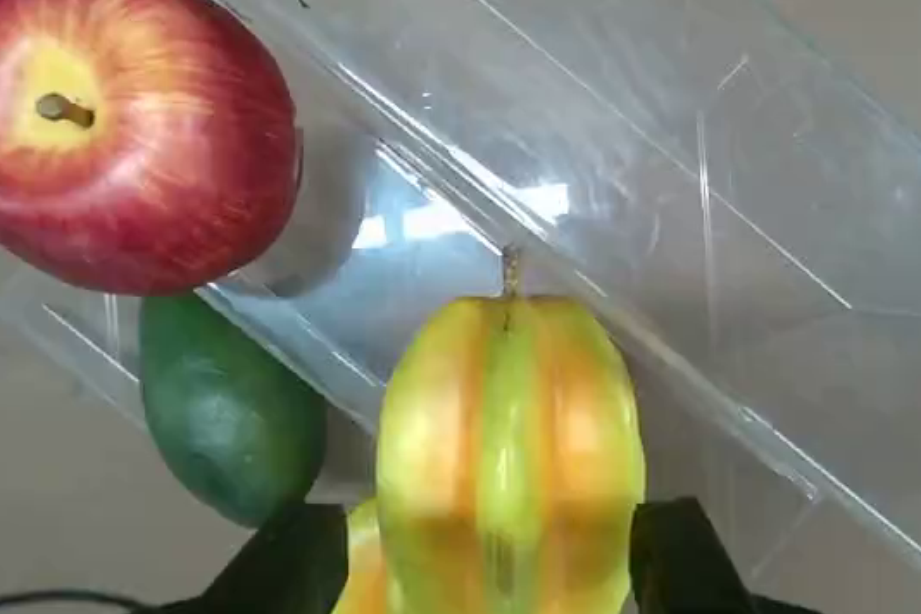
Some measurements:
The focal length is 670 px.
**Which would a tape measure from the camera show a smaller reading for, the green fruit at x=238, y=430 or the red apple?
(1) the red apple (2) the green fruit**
1

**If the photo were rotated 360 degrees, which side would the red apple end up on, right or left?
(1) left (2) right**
1

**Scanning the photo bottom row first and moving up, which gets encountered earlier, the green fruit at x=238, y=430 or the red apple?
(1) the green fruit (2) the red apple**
1

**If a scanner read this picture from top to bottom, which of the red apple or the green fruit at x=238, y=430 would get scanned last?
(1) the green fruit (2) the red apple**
1

